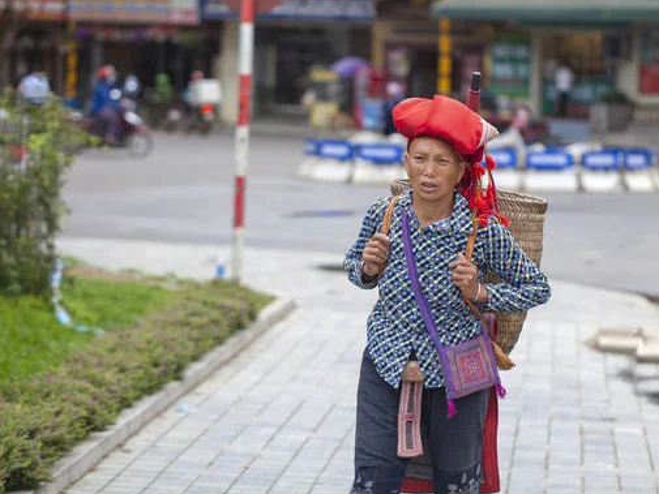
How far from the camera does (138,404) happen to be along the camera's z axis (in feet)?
23.8

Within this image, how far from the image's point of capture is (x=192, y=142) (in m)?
34.3

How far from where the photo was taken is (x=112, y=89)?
2936 centimetres

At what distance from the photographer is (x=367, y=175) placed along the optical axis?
78.7ft

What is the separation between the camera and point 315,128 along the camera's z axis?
1558 inches

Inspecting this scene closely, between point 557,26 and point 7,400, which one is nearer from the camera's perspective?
point 7,400

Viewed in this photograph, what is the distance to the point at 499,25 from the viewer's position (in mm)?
38706

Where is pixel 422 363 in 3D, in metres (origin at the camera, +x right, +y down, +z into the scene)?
(0.29, 0.36, 4.30)

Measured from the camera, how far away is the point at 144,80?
45507 millimetres

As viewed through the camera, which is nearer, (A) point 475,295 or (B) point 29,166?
(A) point 475,295

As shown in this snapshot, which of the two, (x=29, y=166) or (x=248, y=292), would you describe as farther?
(x=248, y=292)

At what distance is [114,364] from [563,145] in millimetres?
24884

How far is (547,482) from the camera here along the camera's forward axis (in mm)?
6332

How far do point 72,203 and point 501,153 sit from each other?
7.92 m

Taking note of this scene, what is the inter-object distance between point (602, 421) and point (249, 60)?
4332 millimetres

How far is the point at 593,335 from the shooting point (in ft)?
33.4

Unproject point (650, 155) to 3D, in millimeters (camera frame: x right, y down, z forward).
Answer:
(5657, -1610, 24467)

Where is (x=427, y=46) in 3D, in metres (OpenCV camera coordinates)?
(2.83, -5.81, 40.02)

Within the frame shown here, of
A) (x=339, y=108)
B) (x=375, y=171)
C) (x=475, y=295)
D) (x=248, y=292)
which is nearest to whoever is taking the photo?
(x=475, y=295)

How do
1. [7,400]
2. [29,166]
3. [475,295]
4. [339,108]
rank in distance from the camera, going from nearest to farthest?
1. [475,295]
2. [7,400]
3. [29,166]
4. [339,108]

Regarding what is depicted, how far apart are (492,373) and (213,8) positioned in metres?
37.3

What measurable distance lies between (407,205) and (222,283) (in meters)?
6.36

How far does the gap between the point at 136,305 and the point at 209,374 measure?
1.60 meters
